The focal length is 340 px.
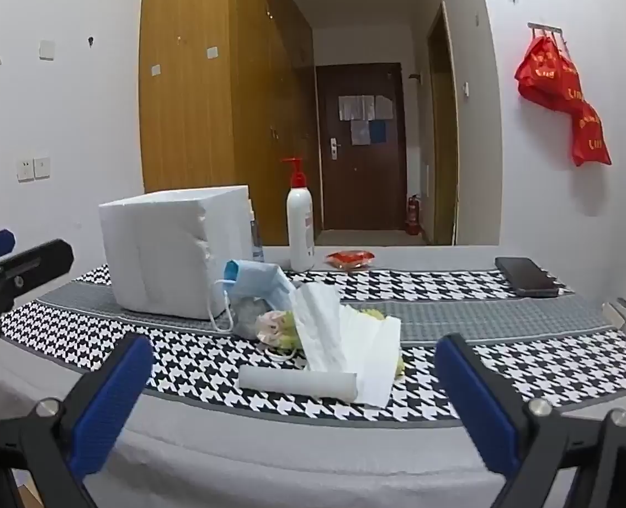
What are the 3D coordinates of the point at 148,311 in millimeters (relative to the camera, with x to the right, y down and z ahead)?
(-235, 85, 443)

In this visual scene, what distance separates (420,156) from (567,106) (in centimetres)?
267.6

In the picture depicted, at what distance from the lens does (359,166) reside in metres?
3.951

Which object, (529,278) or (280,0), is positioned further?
(280,0)

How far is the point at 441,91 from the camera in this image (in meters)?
2.531

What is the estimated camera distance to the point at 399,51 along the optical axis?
135.78 inches

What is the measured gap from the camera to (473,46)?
1399mm

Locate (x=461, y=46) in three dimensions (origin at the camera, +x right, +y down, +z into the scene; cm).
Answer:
(91.7, -123.2, 161.2)

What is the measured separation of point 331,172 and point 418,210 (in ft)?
3.749

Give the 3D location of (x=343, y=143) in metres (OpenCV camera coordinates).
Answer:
(0.378, -1.319, 3.906)

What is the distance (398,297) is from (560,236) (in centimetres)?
135.1

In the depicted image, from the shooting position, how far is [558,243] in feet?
4.297

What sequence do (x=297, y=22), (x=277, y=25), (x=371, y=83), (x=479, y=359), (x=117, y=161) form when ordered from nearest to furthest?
(x=479, y=359) < (x=117, y=161) < (x=277, y=25) < (x=297, y=22) < (x=371, y=83)

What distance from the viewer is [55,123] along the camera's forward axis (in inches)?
41.52

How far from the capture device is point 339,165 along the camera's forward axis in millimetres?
3990

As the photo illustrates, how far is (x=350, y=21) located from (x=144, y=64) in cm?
284.6

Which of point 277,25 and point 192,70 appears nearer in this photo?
point 192,70

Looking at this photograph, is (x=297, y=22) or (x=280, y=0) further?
(x=297, y=22)

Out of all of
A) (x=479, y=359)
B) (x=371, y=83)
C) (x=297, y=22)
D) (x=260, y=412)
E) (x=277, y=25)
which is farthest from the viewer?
(x=371, y=83)

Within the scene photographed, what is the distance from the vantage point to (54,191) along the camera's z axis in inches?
43.70

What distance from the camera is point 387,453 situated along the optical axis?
0.212m

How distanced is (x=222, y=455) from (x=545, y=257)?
5.372ft

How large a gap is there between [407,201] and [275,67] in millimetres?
2378
